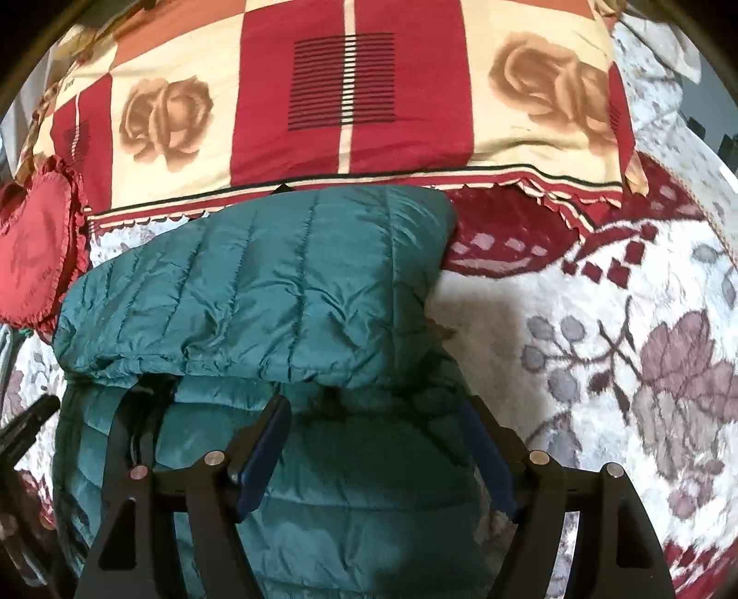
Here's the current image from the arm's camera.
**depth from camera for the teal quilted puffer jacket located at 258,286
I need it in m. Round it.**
0.16 m

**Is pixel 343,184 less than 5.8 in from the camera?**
Nope

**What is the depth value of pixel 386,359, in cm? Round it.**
14 cm

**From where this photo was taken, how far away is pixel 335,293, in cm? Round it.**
15 cm

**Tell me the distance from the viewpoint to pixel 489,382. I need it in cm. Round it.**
17 cm

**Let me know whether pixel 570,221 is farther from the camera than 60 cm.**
Nope

